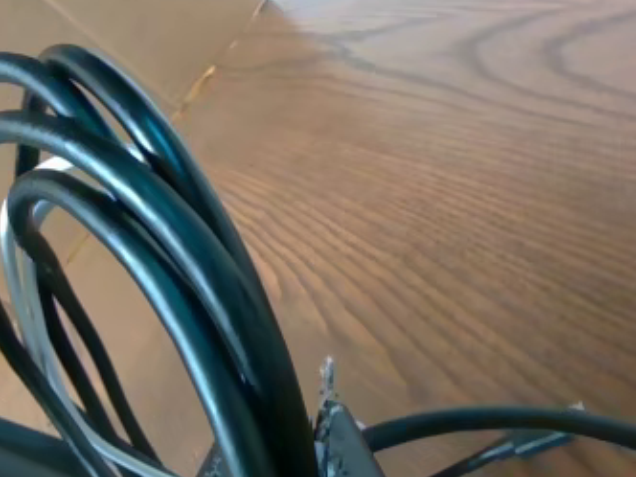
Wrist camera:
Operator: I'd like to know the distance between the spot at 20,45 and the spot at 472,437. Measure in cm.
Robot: Approx. 76.3 centimeters
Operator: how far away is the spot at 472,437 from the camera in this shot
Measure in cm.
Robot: Approx. 31.2 centimeters
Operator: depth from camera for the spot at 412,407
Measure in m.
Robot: Approx. 0.347 meters
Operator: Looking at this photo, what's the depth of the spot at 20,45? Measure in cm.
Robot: Approx. 79.6 centimeters
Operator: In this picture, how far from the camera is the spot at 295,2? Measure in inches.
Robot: Approx. 33.4 inches
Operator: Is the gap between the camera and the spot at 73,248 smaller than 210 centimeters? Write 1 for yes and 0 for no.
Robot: 1
